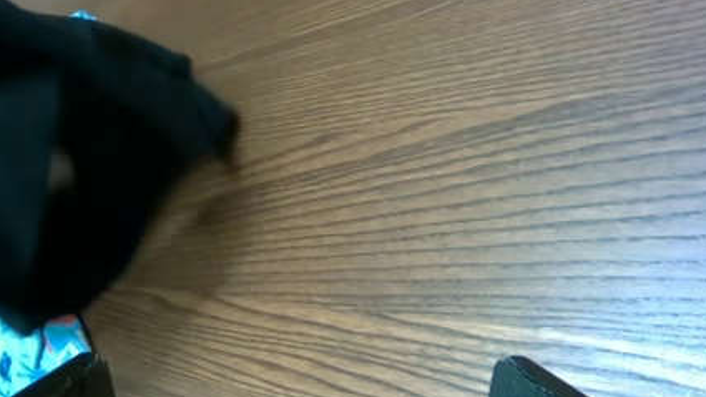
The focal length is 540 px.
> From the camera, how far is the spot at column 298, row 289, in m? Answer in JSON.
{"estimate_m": 0.351}
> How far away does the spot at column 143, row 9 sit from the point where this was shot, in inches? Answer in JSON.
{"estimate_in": 23.8}
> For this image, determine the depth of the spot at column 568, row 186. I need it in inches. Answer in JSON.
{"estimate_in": 11.1}
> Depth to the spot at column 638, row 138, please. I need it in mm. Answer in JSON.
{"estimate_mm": 271}
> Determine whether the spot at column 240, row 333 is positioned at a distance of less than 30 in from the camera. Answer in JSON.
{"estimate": true}
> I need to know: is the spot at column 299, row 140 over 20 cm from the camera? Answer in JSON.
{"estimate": true}
